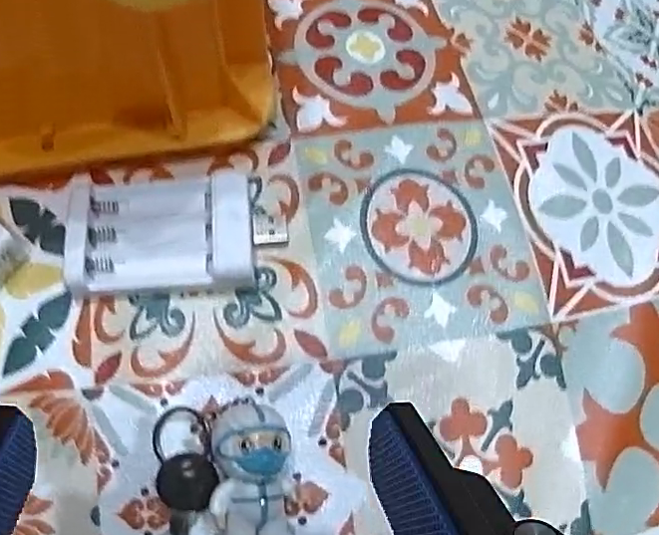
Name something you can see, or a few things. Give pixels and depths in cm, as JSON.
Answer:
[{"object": "astronaut figure keychain", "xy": [233, 495], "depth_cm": 19.1}]

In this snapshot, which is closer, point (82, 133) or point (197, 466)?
point (197, 466)

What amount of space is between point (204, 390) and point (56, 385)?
0.059 meters

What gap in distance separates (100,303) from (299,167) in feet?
0.336

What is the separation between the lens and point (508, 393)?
23.0cm

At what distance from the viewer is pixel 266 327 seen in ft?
0.770

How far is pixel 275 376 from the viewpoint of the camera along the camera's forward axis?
0.747 ft

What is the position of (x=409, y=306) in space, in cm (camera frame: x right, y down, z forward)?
(3.2, 1.5, 24.2)

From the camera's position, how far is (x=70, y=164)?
0.853 feet

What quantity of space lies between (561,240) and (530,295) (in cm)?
3.2

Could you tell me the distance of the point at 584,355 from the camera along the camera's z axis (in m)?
0.238

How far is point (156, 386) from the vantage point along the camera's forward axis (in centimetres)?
22.3

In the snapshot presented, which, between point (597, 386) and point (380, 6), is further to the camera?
point (380, 6)

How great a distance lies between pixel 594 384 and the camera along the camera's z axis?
234 millimetres

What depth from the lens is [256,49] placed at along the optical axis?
25.2 centimetres

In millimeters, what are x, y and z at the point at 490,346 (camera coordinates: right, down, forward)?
(64, 31, 237)

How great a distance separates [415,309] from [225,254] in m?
0.077

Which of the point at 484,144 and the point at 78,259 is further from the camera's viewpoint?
the point at 484,144
